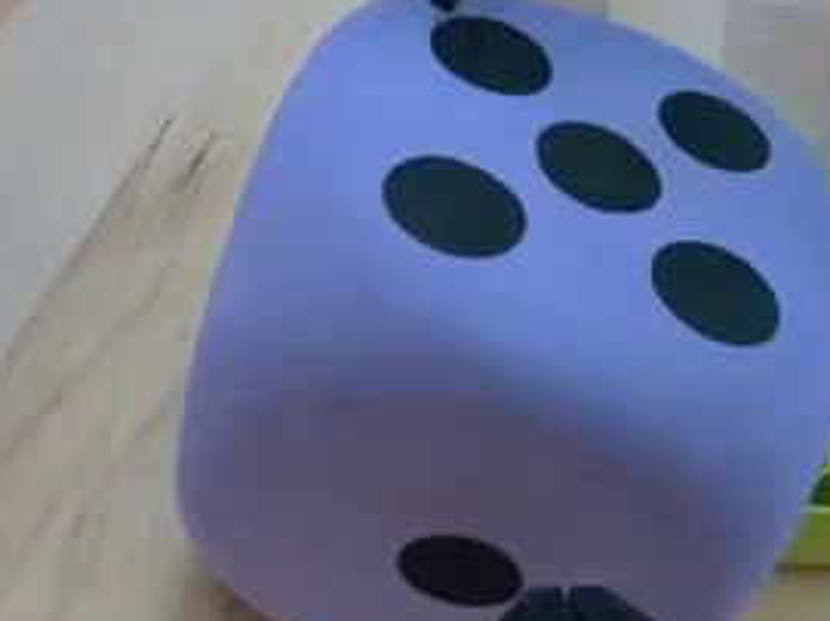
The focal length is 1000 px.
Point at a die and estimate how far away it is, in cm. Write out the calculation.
Pixel: (524, 345)
Edge pixels: (221, 253), (822, 453)
Apparent size = sqrt((822 - 221)**2 + (453 - 253)**2) = 633 px
Actual size ~ 7.4 cm
Distance from the camera = focal length * actual size / apparent size = 1000 * 7.4 / 633 = 11.7 cm
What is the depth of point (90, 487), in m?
0.17
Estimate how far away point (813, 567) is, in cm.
20.5
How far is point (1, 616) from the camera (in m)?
0.15
